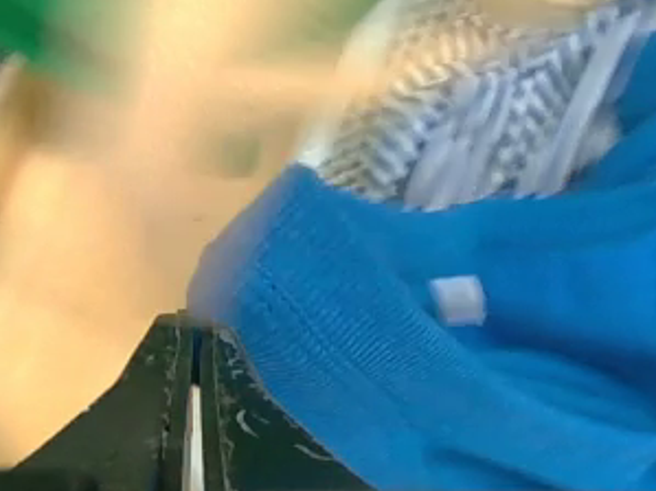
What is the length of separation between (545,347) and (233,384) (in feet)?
0.717

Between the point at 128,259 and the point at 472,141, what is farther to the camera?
the point at 128,259

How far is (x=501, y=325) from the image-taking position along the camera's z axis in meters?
0.308

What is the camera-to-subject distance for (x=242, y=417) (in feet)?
0.327

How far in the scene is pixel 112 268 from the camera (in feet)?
1.803

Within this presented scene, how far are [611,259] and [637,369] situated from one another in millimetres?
39

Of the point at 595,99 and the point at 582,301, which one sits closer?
the point at 582,301

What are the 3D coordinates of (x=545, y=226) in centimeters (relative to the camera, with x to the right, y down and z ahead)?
(7.4, -0.7, 30.8)

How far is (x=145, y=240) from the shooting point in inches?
21.56

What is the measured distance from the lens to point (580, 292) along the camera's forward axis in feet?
1.009

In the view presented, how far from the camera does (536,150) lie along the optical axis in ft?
1.251

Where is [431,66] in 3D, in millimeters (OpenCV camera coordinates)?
(48, -85, 412)

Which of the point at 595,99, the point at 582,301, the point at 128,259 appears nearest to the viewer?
the point at 582,301

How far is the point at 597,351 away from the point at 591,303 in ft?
0.057

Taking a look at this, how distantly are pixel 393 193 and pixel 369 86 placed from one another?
2.64 inches

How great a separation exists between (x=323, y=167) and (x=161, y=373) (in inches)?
12.51

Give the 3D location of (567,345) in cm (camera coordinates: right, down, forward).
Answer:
(8.2, 3.4, 31.0)

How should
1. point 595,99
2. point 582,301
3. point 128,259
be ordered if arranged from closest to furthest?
point 582,301 → point 595,99 → point 128,259

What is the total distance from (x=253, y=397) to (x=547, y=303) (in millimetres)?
219

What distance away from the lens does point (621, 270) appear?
30.9 cm

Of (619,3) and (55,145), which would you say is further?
(55,145)

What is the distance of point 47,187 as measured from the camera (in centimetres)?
57.7

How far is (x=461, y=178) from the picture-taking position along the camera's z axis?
0.382 m
